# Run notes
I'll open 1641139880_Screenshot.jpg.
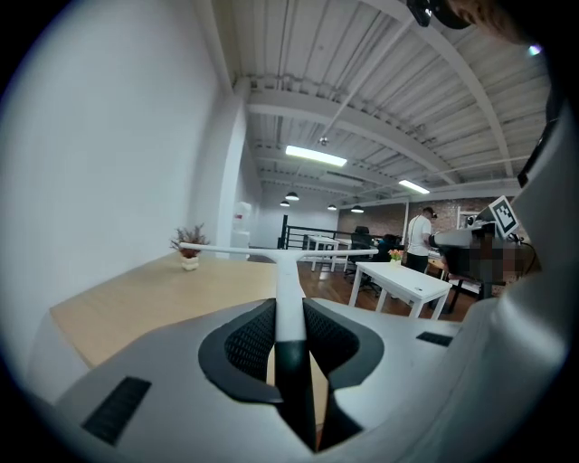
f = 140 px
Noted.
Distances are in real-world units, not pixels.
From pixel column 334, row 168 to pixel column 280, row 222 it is 2.83 m.
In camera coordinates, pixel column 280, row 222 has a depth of 5.40 m.
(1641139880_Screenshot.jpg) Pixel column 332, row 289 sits 2.33 m from the camera.
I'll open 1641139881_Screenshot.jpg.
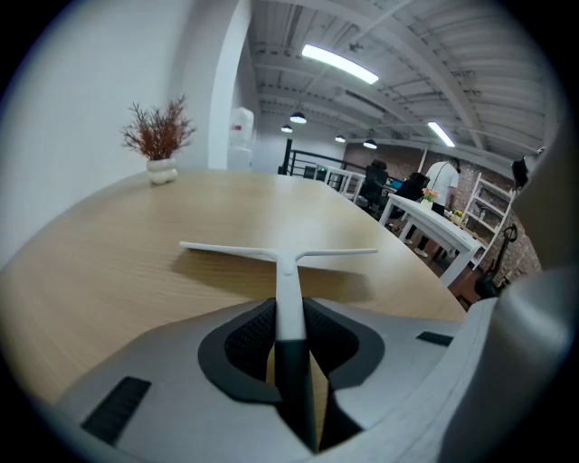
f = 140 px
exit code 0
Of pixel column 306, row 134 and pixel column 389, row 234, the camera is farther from pixel column 306, row 134.
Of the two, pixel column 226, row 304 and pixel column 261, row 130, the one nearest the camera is pixel column 226, row 304.
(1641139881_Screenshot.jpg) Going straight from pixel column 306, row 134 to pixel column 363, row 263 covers 5.96 m.
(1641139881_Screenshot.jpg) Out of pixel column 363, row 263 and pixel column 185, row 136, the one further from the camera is pixel column 185, row 136.
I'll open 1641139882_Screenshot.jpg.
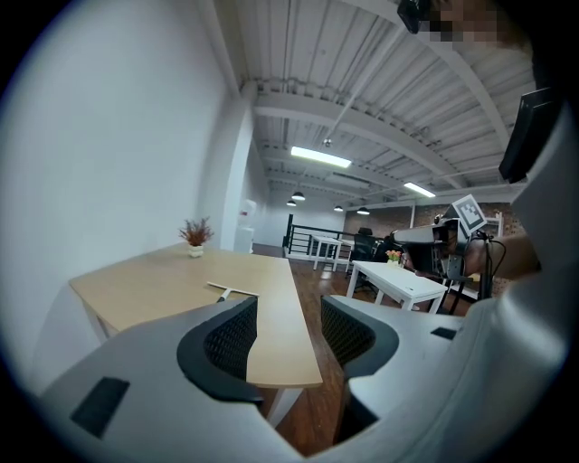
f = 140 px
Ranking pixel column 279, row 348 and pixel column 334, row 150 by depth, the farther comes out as pixel column 334, row 150.
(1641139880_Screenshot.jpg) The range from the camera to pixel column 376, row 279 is 1.11 m.
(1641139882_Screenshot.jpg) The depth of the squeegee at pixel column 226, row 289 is 0.53 m.
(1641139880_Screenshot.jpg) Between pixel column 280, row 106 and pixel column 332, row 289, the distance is 3.02 m.
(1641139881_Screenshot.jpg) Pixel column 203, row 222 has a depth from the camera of 0.22 m.
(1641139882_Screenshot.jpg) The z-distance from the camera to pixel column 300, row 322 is 0.44 m.
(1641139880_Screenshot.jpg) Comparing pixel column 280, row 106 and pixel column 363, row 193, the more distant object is pixel column 363, row 193.
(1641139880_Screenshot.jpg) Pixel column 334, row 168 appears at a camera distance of 3.60 m.
